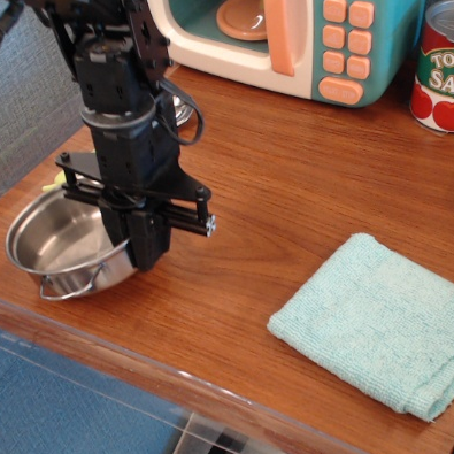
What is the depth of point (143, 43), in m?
0.35
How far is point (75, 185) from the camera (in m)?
0.43
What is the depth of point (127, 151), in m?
0.38
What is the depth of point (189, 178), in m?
0.41
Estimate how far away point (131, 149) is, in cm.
38.3
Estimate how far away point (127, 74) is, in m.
0.36
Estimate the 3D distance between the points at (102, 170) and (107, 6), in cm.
10.8
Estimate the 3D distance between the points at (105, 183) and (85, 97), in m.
0.06
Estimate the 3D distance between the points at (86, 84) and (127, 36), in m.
0.03
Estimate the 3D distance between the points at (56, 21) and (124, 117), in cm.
5.7
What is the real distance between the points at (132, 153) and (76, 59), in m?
0.06
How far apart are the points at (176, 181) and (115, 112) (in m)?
0.06
